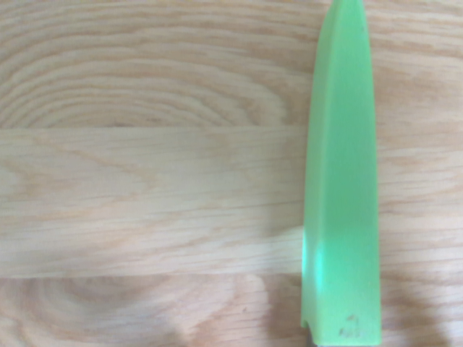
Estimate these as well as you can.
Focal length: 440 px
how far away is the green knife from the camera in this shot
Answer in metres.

0.124 metres.

